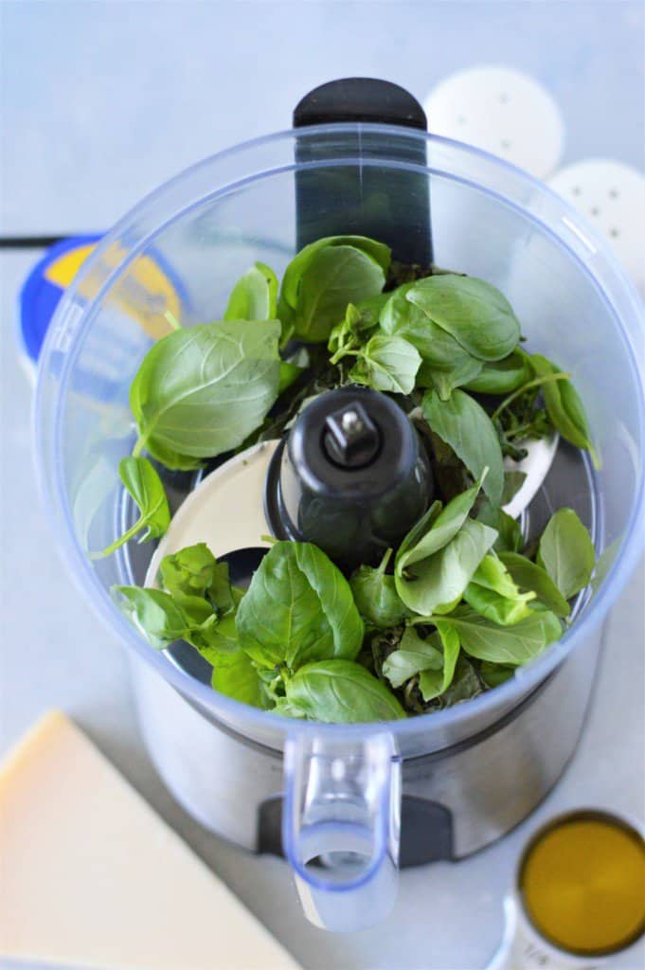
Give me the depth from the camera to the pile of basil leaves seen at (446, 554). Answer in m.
0.548 metres

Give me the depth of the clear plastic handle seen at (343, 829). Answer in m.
0.556 metres

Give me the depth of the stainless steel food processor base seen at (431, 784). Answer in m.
0.644 metres

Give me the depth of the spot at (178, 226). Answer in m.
0.655 metres

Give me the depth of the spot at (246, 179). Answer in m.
0.650 metres

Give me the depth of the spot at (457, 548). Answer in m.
0.545 metres

